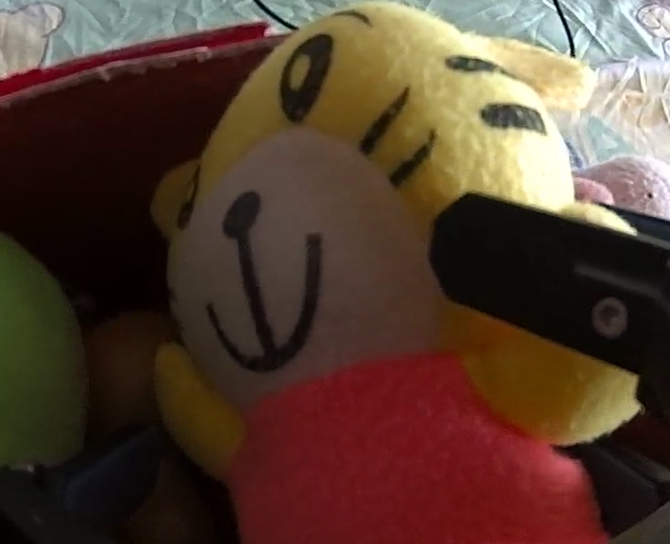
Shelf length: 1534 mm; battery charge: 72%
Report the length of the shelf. The shelf is 1534 mm long.
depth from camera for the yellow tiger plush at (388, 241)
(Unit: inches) Approx. 4.3 inches
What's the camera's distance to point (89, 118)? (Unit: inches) Approx. 6.6 inches
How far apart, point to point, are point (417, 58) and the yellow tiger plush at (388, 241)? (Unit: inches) Approx. 1.4 inches
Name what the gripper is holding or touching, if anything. The yellow tiger plush
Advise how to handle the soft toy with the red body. Grip it gently around its soft body and lift it slowly so it doesn't snag on the things around it.
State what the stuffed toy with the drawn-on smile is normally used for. Playing and cuddling
